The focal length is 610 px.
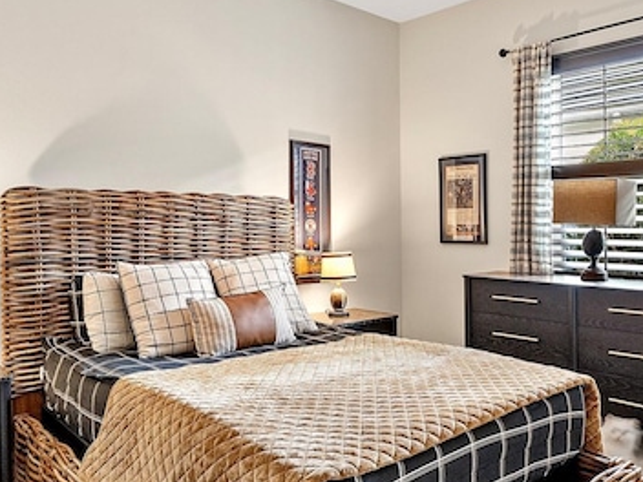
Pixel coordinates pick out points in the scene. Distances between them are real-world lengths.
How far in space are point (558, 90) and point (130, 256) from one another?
2.99 meters

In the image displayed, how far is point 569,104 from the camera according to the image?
412cm

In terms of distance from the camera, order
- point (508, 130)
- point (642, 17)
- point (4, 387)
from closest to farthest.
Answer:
point (4, 387) < point (642, 17) < point (508, 130)

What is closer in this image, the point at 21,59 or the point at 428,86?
the point at 21,59

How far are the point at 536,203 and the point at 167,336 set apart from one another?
2.62m

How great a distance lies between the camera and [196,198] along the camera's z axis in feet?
11.8

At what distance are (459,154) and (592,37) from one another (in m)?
1.21

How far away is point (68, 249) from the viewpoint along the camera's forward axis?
3100 mm

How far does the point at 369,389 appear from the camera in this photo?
2.11 m

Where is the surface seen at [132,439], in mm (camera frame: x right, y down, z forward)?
(-616, 643, 1999)

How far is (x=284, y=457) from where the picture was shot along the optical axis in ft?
4.98

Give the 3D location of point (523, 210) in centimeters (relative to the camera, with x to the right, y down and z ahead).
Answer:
(137, -21, 418)

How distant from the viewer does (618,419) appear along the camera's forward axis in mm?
3578

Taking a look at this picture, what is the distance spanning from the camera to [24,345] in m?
2.96

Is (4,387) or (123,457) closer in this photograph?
(123,457)

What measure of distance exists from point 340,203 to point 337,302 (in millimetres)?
929

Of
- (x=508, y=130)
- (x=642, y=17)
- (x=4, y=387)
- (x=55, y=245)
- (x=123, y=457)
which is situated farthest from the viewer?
(x=508, y=130)

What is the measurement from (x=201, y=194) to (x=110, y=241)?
0.66 meters

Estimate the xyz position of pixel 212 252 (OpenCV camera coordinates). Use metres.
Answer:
(-0.65, 0.07, 3.67)

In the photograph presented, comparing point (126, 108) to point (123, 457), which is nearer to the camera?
point (123, 457)

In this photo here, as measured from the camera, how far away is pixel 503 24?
14.4ft

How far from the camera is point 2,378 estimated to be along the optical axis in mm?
2534

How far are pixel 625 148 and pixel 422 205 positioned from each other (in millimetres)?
1584
